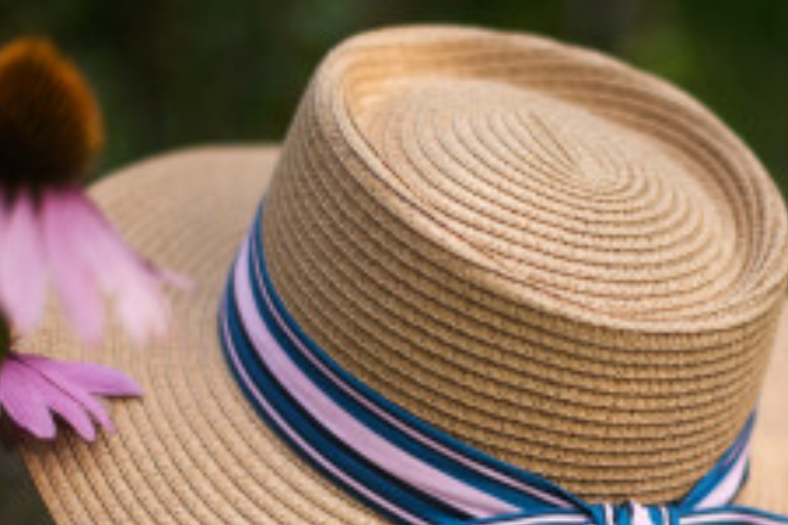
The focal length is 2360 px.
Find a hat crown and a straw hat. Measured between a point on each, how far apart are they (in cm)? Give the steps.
Hat crown: pixel (530, 253), depth ~ 78.2 cm
Straw hat: pixel (474, 330), depth ~ 76.7 cm
Offset across the image ~ 3.2 cm
Depth offset = 78.2 - 76.7 = 1.5 cm
Straight-line distance = sqrt(offset across the image**2 + depth offset**2) = sqrt(3.2**2 + 1.5**2) = 3.5 cm
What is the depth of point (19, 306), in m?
0.670
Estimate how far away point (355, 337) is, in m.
0.783
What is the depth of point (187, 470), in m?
0.797
